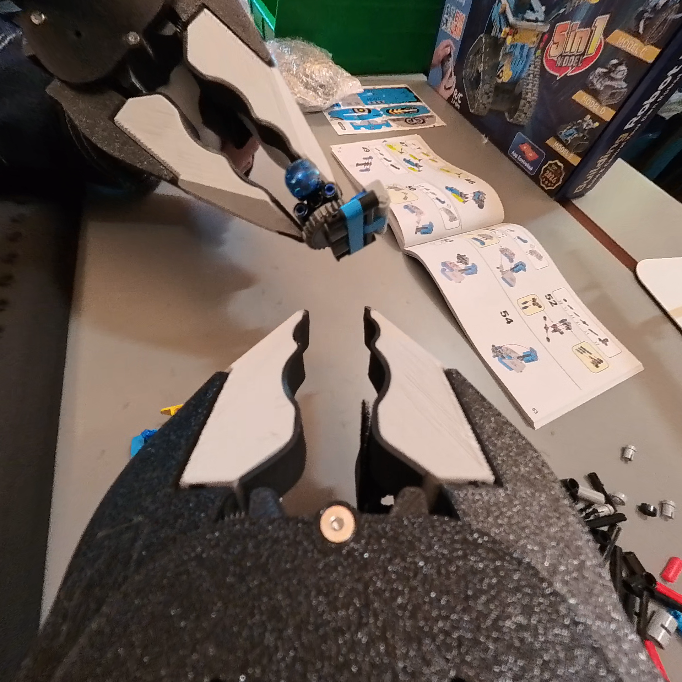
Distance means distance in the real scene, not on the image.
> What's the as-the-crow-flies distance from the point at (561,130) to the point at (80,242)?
490 mm.
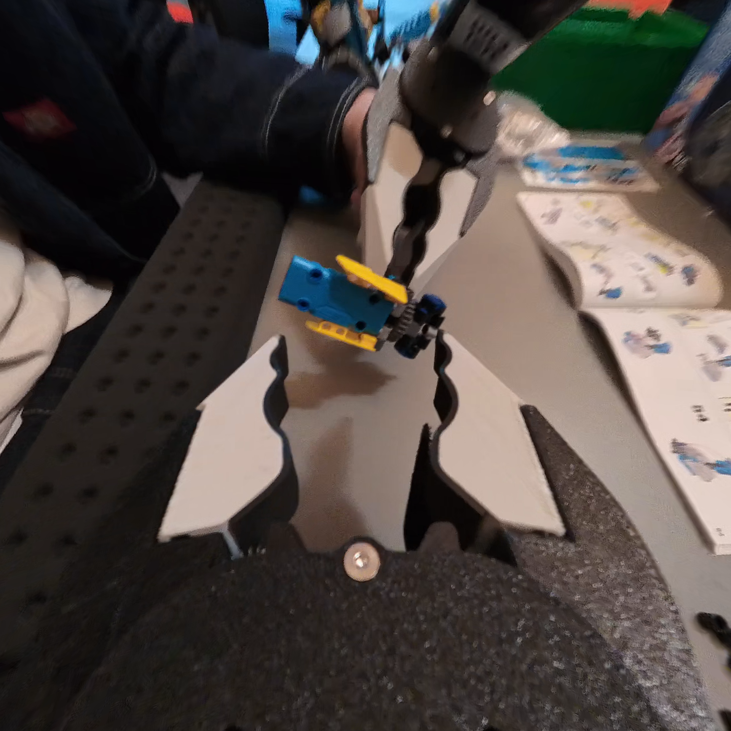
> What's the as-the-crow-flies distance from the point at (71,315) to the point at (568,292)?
466 mm.
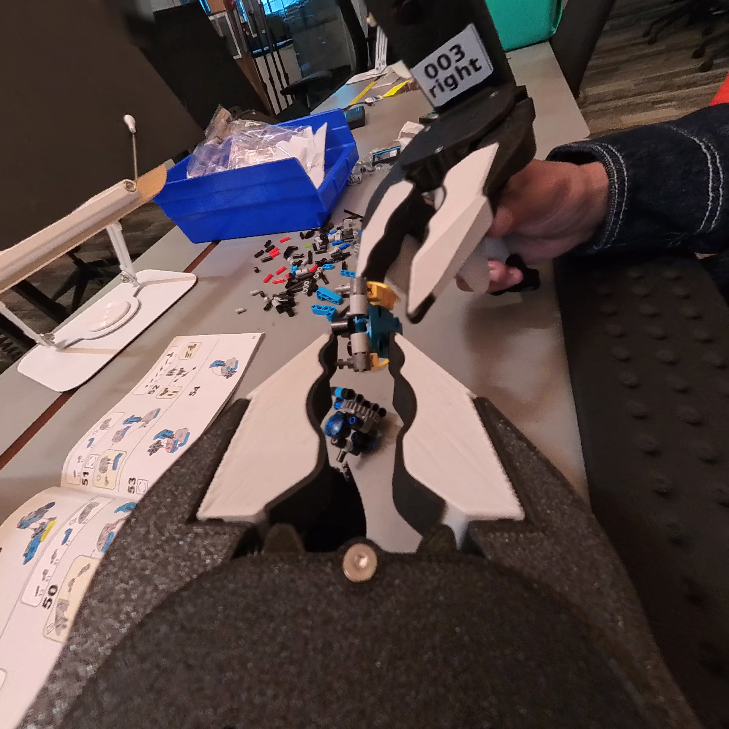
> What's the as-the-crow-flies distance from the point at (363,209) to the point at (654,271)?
375 mm.
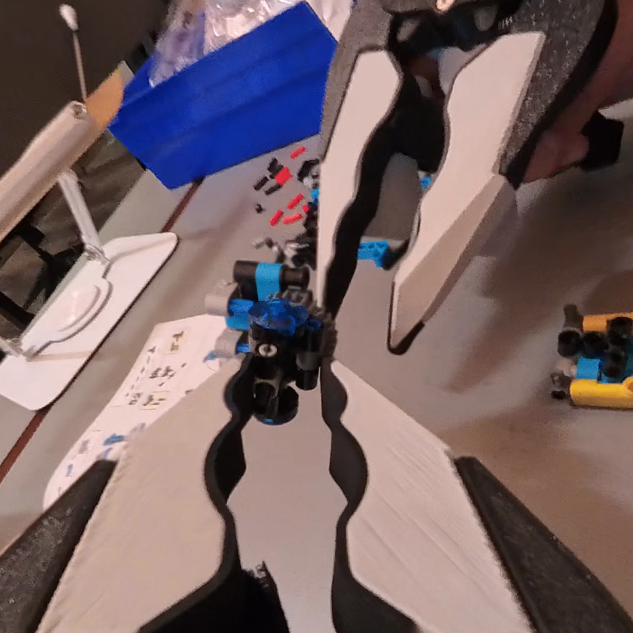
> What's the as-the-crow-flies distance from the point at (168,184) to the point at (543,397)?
530 mm.
